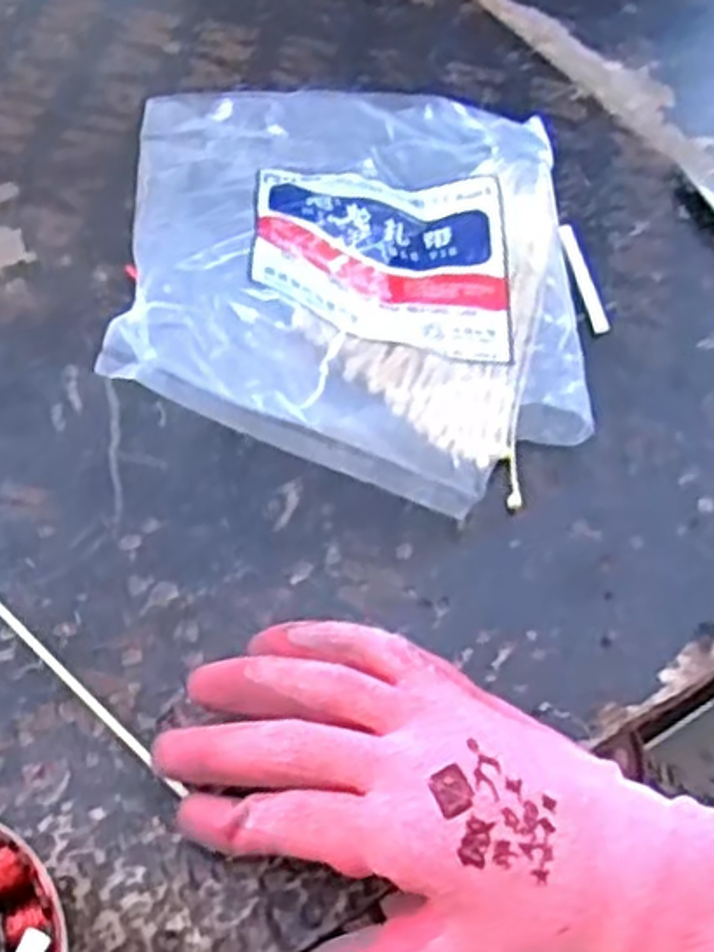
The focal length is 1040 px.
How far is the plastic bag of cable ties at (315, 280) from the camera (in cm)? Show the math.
Opposite edges: (95, 360), (584, 360)
Real size ≈ 21.4 cm
Apparent size = 584 - 95 = 489 px
Depth = focal length × real size / apparent size = 1040 × 21.4 / 489 = 45.5 cm
